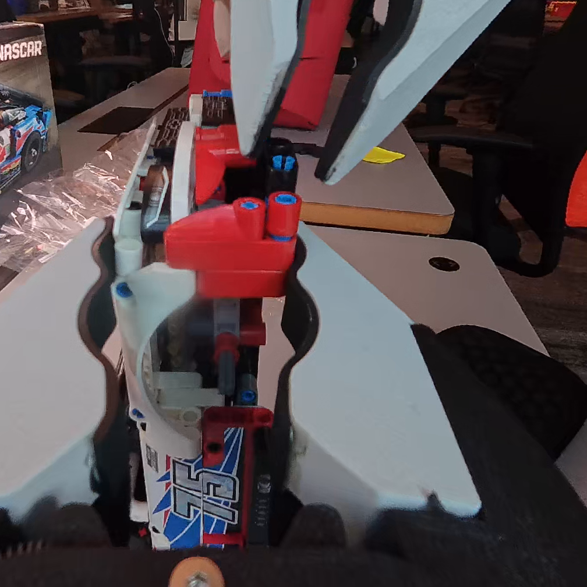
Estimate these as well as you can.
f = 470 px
Q: Please report the distance between the lens and the surface at <256, 494>. (in cm)
A: 16.6
Q: Report the depth difference of the surface at <459, 306> with respect to the partly built lego car at <204, 343>. (in cm)
A: 43.9
Q: what depth is the grey table at <476, 288> at
(in cm)
A: 61.0
Q: Guess how far the surface at <535, 32> is from the lens. (in cm)
A: 397.2
